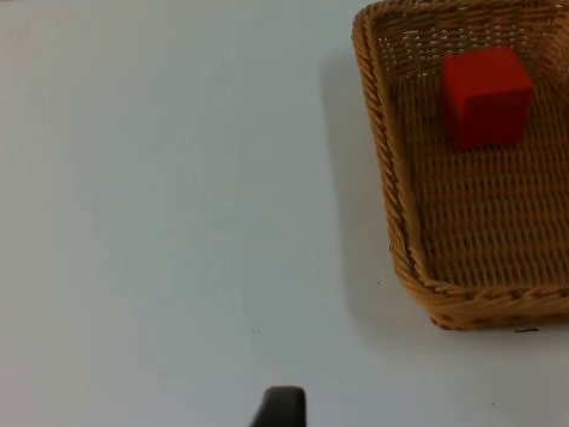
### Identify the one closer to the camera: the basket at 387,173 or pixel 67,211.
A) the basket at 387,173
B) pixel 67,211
A) the basket at 387,173

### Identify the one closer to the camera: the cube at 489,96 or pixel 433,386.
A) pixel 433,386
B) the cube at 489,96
A) pixel 433,386

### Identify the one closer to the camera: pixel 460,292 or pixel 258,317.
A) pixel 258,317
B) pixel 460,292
B) pixel 460,292

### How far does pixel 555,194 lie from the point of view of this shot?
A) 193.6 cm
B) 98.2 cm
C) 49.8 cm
C) 49.8 cm

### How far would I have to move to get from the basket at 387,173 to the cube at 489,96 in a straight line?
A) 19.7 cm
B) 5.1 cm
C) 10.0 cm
C) 10.0 cm

